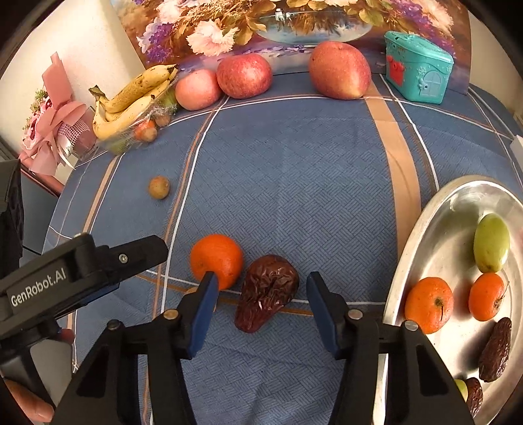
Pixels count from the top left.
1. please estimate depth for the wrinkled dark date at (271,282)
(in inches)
4.4 in
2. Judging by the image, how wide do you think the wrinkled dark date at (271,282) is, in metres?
0.029 m
